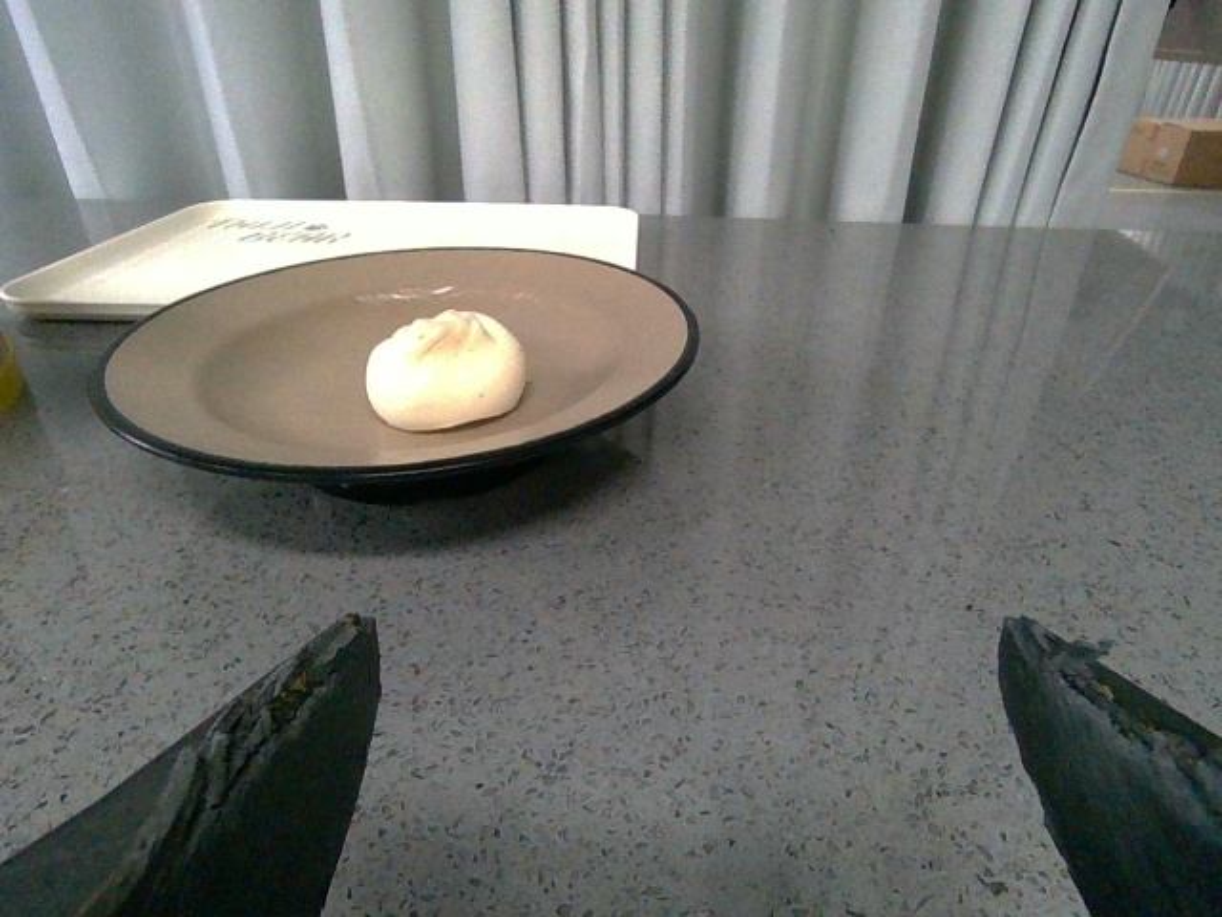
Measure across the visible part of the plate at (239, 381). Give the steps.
True span ≈ 21.1 cm
Endpoints: (90, 393), (697, 342)
Span in the image = √((697 − 90)² + (393 − 342)²) = 609 px
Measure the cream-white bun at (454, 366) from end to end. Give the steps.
True span ≈ 6.0 cm
Endpoints: (366, 389), (522, 350)
Span in the image = √((522 − 366)² + (389 − 350)²) = 161 px
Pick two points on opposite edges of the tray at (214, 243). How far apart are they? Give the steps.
True span ≈ 44.1 cm
Endpoints: (23, 275), (635, 213)
Span in the image = √((635 − 23)² + (275 − 213)²) = 615 px
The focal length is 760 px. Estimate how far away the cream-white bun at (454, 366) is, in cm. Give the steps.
Depth = focal length × true span / span in the image = 760 × 6.0 / 161 = 28.3 cm
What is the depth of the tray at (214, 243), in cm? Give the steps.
Depth = focal length × true span / span in the image = 760 × 44.1 / 615 = 54.5 cm
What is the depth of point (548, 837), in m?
0.164
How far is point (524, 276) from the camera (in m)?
0.381
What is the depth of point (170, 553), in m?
0.250
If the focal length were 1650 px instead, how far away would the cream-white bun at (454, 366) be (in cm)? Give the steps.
Depth = focal length × true span / span in the image = 1650 × 6.0 / 161 = 61.5 cm
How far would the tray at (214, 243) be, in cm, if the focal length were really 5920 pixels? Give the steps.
Depth = focal length × true span / span in the image = 5920 × 44.1 / 615 = 424.5 cm
